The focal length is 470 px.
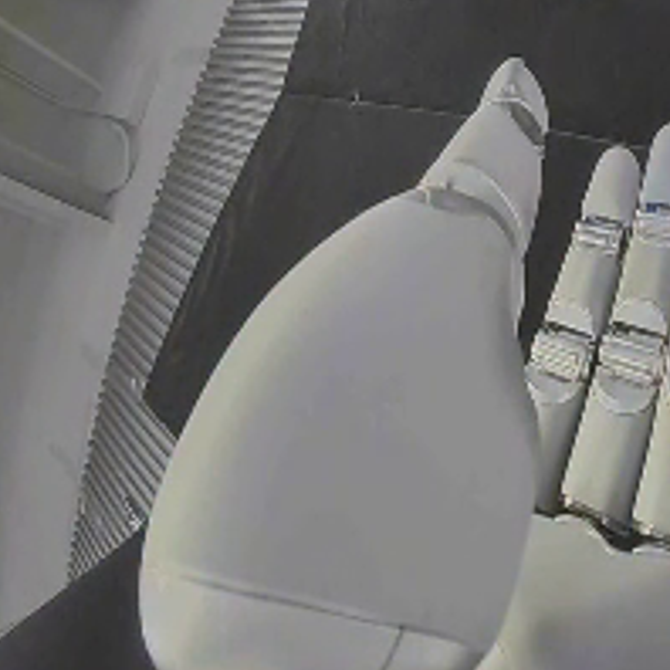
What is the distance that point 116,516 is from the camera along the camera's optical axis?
135.1 centimetres

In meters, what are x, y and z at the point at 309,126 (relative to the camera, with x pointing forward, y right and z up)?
(1.042, -0.071, 0.386)

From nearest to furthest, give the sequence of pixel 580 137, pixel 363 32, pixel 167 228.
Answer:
pixel 580 137
pixel 363 32
pixel 167 228

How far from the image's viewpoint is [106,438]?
1.447 metres

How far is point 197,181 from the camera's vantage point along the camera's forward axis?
1324 mm

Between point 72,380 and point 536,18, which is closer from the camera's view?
point 536,18

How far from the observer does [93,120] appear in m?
1.654

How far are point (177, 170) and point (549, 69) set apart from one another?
3.768 ft

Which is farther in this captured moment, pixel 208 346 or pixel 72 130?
pixel 72 130

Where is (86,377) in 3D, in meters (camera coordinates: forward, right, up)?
(1.569, -0.890, -0.140)

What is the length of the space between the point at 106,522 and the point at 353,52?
132.3cm

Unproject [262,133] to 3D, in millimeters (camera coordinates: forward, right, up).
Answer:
(1160, -203, 410)

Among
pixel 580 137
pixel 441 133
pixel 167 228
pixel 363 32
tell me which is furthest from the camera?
pixel 167 228

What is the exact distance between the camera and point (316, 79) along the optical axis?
105.3cm

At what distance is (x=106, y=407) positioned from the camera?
1474 mm

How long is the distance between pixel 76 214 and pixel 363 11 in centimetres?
120.9

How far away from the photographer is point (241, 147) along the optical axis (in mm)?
1213

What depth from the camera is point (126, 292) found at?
150.7 centimetres

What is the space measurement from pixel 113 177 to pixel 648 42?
67.76 inches

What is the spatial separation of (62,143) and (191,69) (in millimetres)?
620

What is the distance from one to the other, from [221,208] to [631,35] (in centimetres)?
103.1

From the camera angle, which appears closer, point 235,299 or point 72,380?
point 235,299

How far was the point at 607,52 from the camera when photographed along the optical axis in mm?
609
